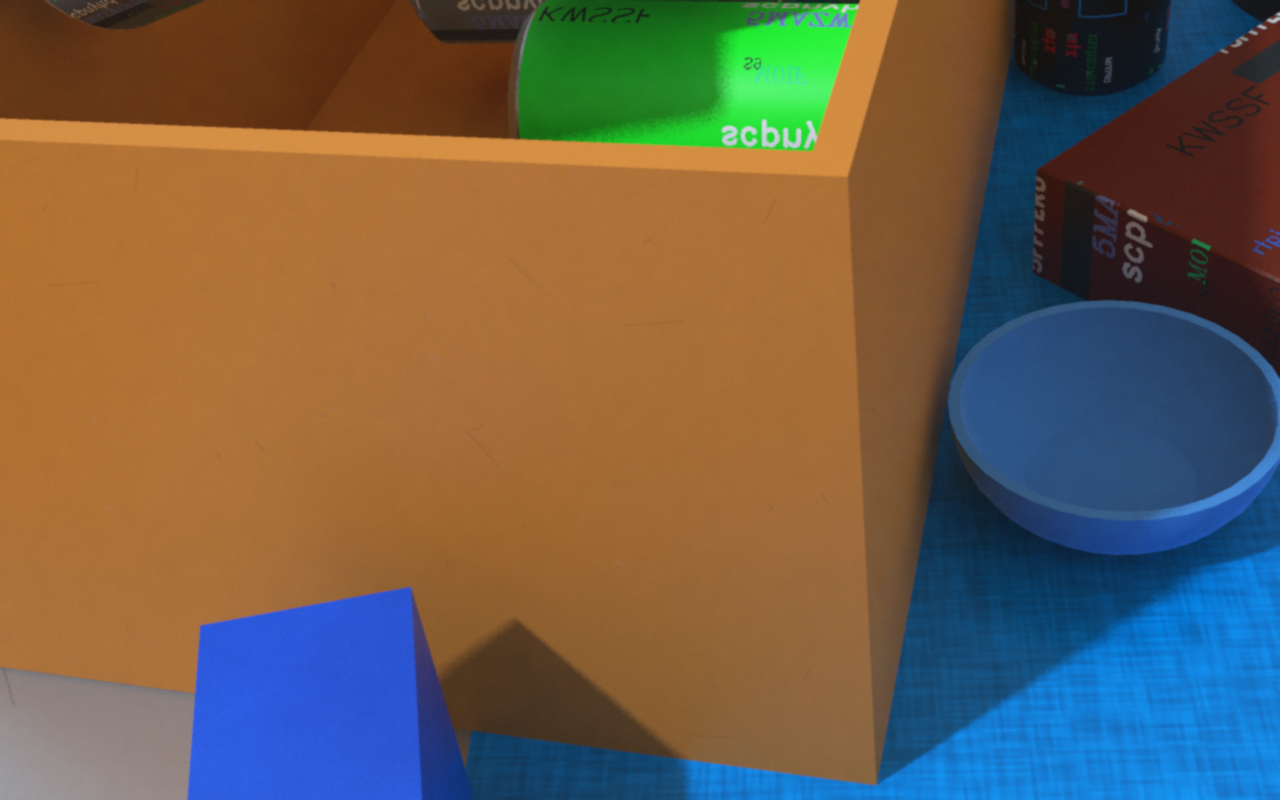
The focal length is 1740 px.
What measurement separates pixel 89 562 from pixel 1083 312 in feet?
0.882

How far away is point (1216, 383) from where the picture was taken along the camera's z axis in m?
0.467

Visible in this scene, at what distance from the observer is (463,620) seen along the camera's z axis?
1.321 ft

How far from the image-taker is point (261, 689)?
1.165 ft

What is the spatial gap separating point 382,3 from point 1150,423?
377 millimetres

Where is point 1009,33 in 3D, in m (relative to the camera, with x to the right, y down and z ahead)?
(0.133, -0.132, 0.626)

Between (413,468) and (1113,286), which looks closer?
(413,468)

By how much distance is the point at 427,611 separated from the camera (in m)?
0.404

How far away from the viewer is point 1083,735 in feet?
1.342

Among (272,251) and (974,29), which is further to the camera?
(974,29)

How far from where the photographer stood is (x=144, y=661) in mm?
448

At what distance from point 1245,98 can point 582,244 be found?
293 mm

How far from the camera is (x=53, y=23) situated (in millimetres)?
497

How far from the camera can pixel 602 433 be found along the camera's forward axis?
0.350 m

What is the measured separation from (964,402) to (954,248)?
5.1 cm

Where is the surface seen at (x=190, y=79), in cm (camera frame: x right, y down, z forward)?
(-14.7, -10.5, 57.1)

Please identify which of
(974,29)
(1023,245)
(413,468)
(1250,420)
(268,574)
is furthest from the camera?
(1023,245)

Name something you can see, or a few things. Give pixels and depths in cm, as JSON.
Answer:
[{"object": "bowl", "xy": [1116, 424], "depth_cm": 48.1}]
